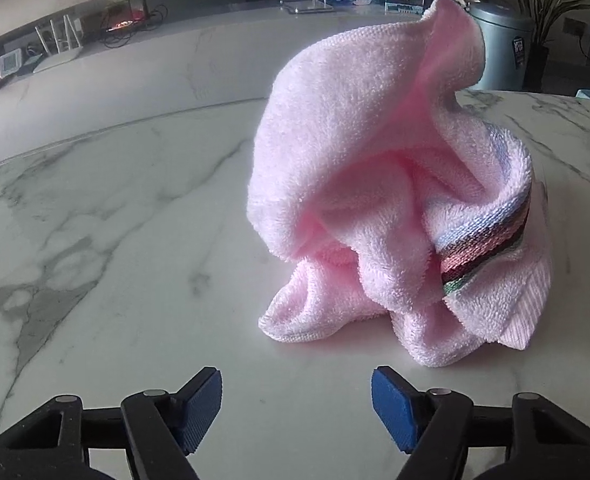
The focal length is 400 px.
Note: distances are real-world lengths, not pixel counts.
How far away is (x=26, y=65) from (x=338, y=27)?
1.21 meters

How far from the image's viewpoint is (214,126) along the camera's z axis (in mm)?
432

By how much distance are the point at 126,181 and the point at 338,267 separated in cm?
24.0

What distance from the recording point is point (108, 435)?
0.08 meters

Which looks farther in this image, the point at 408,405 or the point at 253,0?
the point at 253,0

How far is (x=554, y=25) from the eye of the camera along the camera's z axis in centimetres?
146.8

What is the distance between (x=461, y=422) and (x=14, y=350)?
0.928 ft

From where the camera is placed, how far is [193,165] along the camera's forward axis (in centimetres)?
37.5

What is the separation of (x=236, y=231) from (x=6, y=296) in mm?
201

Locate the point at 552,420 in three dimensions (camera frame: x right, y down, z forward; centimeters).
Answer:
(6.2, 4.2, 7.5)

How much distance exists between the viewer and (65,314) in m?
0.25

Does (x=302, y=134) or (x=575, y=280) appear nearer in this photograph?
(x=302, y=134)

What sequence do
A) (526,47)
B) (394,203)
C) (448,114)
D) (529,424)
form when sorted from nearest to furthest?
(529,424) → (448,114) → (394,203) → (526,47)

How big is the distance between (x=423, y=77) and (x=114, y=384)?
23.1 cm

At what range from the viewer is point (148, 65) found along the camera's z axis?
124.3 centimetres

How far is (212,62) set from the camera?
128.7 centimetres

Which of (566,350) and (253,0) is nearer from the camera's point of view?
(566,350)

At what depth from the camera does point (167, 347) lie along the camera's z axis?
0.23m

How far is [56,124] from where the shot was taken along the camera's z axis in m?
1.28

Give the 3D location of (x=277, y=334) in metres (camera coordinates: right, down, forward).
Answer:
(-0.009, 0.052, 0.215)

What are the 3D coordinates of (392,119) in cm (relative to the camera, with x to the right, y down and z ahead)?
(4.3, -5.5, 17.2)

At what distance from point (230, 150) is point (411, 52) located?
0.872ft

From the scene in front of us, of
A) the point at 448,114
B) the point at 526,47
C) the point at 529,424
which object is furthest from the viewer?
the point at 526,47
